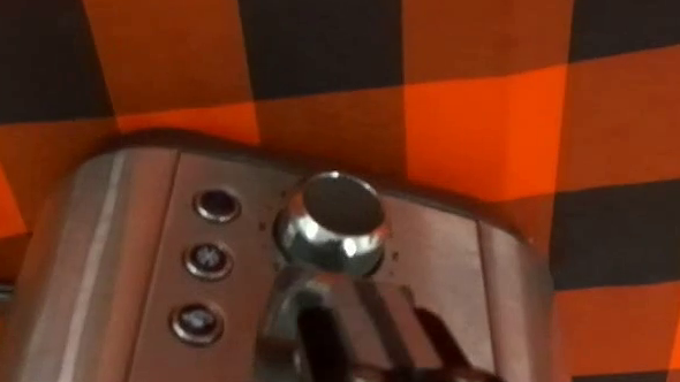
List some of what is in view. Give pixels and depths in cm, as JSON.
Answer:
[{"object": "round knob", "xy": [334, 226], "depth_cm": 18.8}, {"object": "lever", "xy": [282, 320], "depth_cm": 17.7}]

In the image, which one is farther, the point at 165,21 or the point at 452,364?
the point at 165,21

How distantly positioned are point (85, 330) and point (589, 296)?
158 millimetres

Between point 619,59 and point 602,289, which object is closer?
point 619,59

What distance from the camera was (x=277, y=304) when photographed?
0.180 metres

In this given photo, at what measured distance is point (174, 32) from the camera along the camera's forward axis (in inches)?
8.37

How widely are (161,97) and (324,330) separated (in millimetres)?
95

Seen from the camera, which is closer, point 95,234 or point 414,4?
point 95,234

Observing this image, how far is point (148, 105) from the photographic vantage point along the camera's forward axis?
22.5 centimetres

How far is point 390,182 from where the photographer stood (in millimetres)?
226

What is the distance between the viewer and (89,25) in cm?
21.2

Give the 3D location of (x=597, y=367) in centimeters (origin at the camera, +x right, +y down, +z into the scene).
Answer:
(8.1, 5.7, 28.3)

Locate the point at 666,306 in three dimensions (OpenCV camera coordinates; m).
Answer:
(0.095, 0.035, 0.266)

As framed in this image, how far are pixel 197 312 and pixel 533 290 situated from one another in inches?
3.43

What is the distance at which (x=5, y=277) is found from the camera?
0.267 metres

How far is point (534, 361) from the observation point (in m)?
0.201

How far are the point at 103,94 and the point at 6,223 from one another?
0.200ft

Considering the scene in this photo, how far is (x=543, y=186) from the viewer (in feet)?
0.783
